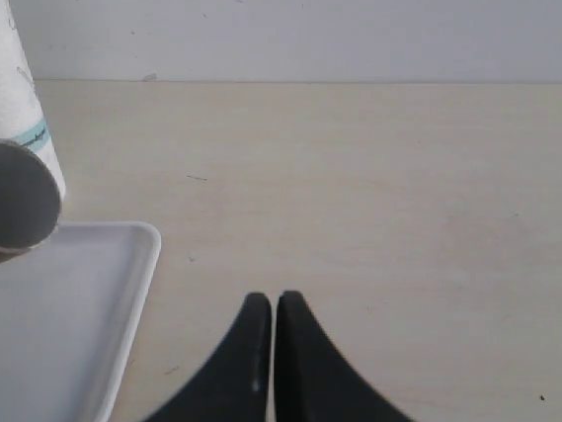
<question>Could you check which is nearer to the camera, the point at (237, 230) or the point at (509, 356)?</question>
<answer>the point at (509, 356)</answer>
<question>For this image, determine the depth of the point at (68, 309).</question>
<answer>0.344 m</answer>
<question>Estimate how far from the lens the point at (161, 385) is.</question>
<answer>0.299 m</answer>
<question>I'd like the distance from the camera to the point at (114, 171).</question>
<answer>0.489 m</answer>
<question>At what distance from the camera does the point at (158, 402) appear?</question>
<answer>0.290 m</answer>
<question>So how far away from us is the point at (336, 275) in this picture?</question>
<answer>0.369 m</answer>
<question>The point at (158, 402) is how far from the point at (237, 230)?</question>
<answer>0.159 m</answer>
